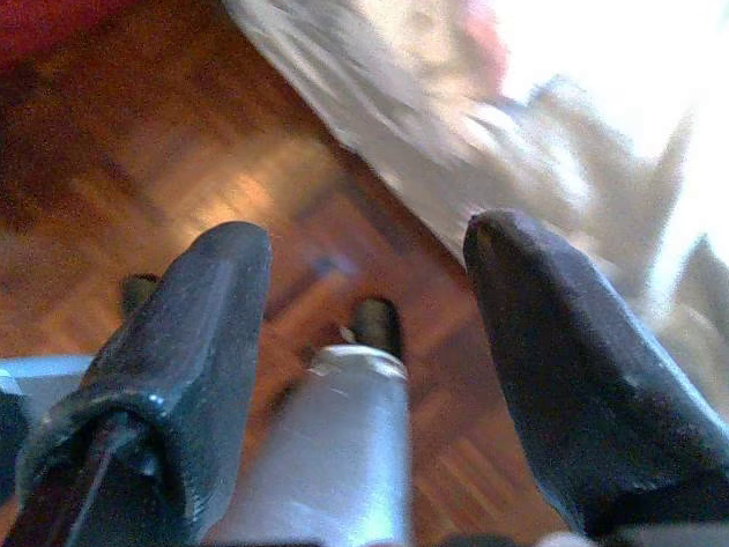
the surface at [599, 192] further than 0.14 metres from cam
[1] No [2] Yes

2

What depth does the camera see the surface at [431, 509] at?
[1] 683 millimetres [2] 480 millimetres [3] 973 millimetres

1

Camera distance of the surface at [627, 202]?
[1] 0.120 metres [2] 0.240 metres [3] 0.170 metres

2

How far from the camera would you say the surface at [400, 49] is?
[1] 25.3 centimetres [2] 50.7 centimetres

1

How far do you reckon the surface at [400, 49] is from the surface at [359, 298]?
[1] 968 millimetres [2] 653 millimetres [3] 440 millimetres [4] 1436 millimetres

3

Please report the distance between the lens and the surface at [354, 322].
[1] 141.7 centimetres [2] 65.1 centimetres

2

